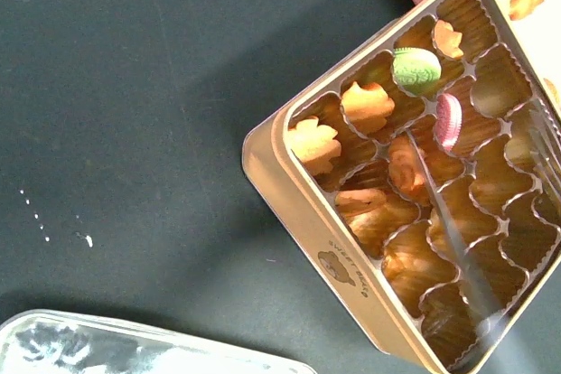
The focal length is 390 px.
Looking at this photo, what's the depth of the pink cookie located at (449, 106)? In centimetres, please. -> Approximately 23.2 cm
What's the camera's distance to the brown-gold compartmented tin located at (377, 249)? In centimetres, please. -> Approximately 21.0 cm
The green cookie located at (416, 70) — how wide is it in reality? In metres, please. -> Approximately 0.022 m
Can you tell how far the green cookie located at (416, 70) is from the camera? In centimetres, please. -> Approximately 22.7 cm
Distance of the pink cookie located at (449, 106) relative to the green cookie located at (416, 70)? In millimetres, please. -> Approximately 30 mm
